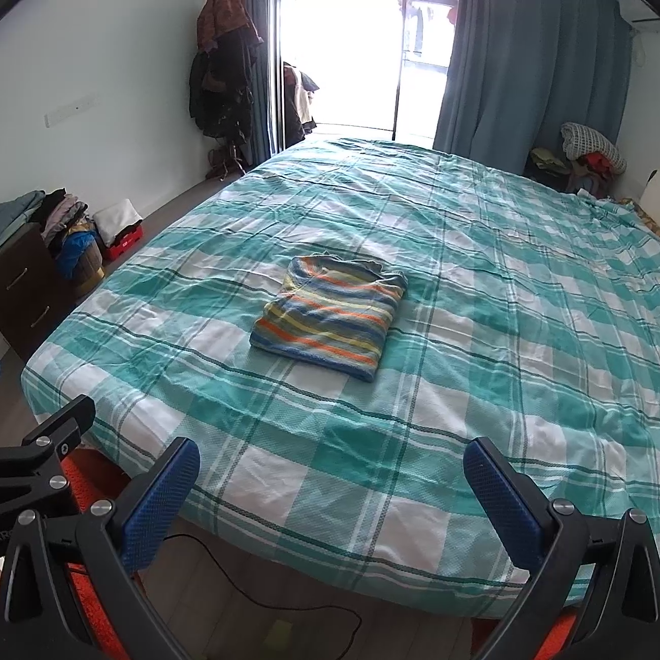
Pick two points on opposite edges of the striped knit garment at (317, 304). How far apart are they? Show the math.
Physical size ≈ 18.4 cm
Endpoints: (280, 291), (387, 330)
Size in pixels = sqrt((387 - 280)^2 + (330 - 291)^2) = 114 px
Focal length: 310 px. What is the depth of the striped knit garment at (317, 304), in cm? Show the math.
Depth = focal length * physical size / size in pixels = 310 * 18.4 / 114 = 50.0 cm
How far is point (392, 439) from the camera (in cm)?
35.7
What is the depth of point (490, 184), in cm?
110.3
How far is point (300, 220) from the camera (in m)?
0.720
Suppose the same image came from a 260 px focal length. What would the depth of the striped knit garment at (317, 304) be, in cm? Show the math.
Depth = focal length * physical size / size in pixels = 260 * 18.4 / 114 = 42.0 cm
